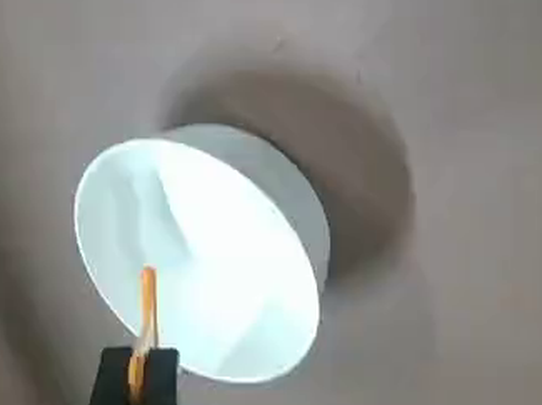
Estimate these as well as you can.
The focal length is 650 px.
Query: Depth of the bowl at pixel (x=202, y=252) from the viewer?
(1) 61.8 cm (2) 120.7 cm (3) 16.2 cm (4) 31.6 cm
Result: 4
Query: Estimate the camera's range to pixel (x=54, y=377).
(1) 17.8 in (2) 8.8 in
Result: 1
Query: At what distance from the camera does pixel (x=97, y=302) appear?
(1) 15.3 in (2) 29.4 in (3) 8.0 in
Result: 1
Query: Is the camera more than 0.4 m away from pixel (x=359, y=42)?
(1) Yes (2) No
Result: 2
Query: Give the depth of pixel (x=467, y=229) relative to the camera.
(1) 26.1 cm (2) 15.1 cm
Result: 1
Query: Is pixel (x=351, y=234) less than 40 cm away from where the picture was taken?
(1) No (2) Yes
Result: 2
